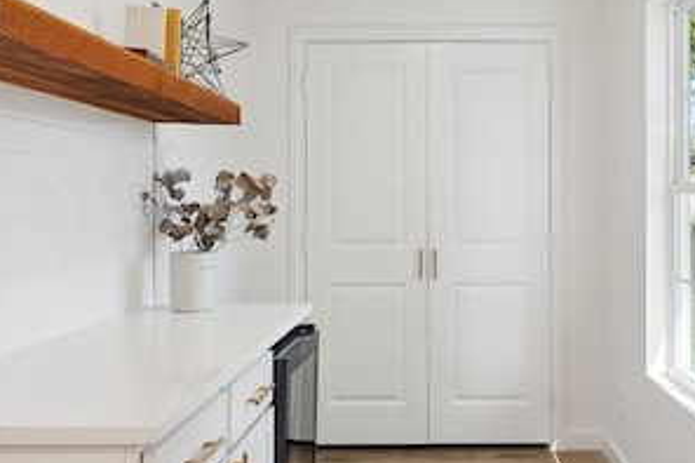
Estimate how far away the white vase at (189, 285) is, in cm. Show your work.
Endpoints: (192, 251), (192, 312)
Physical size ≈ 19.2 cm
Apparent size = 312 − 251 = 61 px
Focal length ≈ 740 px
Distance from the camera = focal length × physical size / apparent size = 740 × 19.2 / 61 = 232.9 cm
